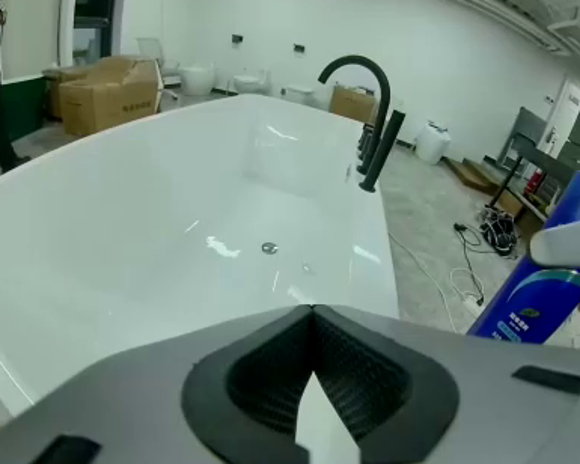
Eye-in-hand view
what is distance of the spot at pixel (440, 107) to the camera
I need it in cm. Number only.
273.3

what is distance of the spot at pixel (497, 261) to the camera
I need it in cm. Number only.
129.1

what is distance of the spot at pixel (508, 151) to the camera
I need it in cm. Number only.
254.3

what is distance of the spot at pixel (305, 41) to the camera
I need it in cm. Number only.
274.8

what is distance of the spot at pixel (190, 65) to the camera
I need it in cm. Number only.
328.2

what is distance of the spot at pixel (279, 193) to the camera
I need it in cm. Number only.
124.7

